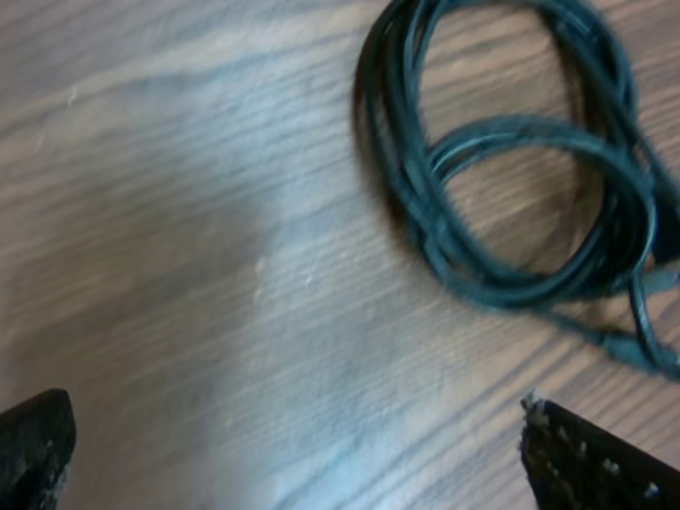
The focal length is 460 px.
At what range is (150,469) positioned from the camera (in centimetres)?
17.3

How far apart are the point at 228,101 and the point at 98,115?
0.152 ft

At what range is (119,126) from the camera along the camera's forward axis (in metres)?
0.159

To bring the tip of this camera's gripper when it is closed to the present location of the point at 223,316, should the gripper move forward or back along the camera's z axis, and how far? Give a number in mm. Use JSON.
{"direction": "forward", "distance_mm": 80}

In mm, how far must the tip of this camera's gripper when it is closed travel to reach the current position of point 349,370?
96

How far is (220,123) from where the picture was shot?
168 mm

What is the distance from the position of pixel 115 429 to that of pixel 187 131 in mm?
116

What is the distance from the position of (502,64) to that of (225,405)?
17.8cm

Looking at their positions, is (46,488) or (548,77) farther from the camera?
(548,77)

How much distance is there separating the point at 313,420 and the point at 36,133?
150 millimetres

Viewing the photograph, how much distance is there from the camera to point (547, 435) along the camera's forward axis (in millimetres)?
91

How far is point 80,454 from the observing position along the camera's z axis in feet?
0.543

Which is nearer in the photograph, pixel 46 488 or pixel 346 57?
pixel 46 488

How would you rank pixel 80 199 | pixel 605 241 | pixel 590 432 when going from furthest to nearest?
1. pixel 605 241
2. pixel 80 199
3. pixel 590 432

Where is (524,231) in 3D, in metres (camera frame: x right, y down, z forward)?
(0.079, -0.010, 0.204)

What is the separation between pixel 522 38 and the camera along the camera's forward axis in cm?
19.5

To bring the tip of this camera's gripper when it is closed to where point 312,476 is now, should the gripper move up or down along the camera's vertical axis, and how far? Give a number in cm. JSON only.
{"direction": "down", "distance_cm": 5.8}

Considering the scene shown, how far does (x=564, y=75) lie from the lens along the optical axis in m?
0.202

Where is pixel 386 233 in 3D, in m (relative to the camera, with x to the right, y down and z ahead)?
(0.018, -0.009, 0.188)

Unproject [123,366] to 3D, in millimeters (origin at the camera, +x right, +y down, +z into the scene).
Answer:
(-81, 42, 167)

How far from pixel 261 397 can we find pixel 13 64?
15.0 cm

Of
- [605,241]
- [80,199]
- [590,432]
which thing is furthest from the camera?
[605,241]

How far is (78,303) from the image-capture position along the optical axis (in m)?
0.161

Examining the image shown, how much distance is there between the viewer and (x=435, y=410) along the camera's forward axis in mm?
201

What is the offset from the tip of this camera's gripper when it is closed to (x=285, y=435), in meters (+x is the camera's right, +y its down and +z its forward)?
(-0.014, 0.039, 0.091)

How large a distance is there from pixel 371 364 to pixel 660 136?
0.545ft
